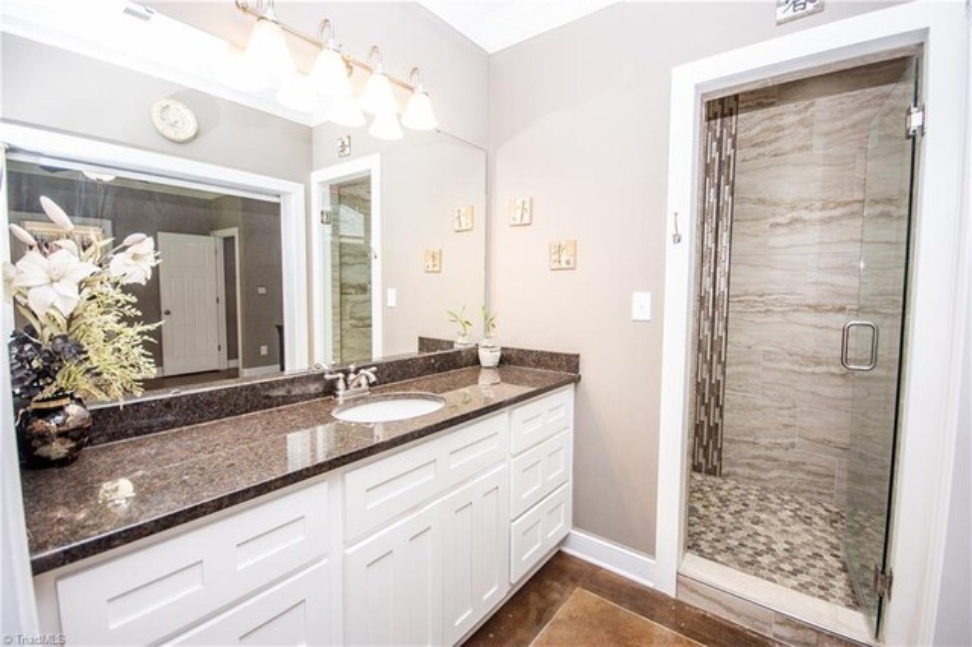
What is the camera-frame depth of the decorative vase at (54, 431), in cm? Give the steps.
Edges: (16, 426), (92, 426)
Actual size across the view ≈ 15.9 cm
Size in pixels = 92 - 16 = 76 px
Focal length ≈ 430 px
Distance = focal length · actual size / size in pixels = 430 · 15.9 / 76 = 90.0 cm
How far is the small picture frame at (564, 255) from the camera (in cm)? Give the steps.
Edges: (563, 240), (563, 270)
Actual size across the view ≈ 14.4 cm
Size in pixels = 270 - 240 = 30 px
Distance = focal length · actual size / size in pixels = 430 · 14.4 / 30 = 206.4 cm
